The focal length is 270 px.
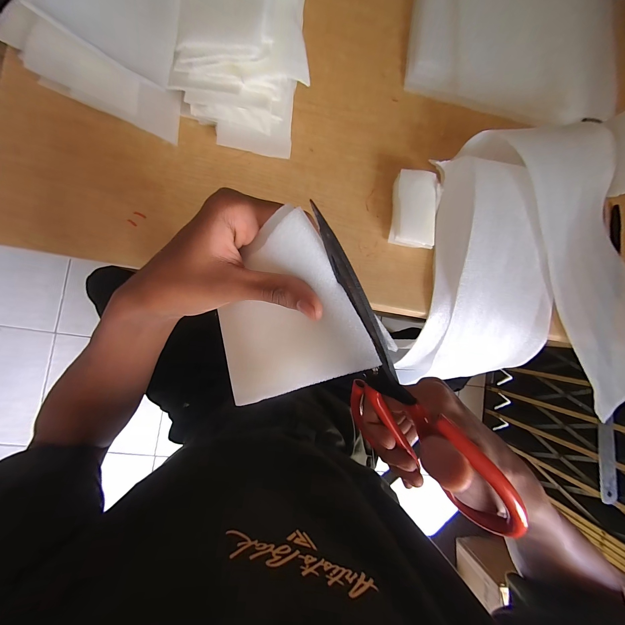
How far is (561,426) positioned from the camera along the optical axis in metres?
0.900

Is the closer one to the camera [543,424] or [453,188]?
[453,188]

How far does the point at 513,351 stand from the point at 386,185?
313mm

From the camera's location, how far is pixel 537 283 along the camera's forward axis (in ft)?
1.189

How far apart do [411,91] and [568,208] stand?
0.258m

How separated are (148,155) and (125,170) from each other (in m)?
0.033

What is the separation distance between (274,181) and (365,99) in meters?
0.171

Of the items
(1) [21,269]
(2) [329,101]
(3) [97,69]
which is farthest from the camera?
(1) [21,269]

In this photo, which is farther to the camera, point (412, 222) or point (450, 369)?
point (450, 369)

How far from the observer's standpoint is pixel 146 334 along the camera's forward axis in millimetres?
203

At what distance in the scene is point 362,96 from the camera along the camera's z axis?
0.358 metres

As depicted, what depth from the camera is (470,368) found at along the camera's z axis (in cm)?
43.3

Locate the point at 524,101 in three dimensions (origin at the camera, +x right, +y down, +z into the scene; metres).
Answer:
(0.303, -0.301, 0.383)

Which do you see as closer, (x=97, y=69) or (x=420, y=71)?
(x=97, y=69)

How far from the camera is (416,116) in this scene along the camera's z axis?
0.372 m

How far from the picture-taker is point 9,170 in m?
0.296

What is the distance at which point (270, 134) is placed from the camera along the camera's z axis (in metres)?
0.319

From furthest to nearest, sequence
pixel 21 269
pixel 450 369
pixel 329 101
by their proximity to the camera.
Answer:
pixel 21 269, pixel 450 369, pixel 329 101

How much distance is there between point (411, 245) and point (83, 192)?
15.74 inches

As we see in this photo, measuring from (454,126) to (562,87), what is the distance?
16.1 centimetres

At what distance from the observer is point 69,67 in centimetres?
26.6

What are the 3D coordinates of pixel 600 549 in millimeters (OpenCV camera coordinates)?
(814, 670, 758)

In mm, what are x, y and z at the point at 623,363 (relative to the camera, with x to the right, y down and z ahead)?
(464, 77, 401)
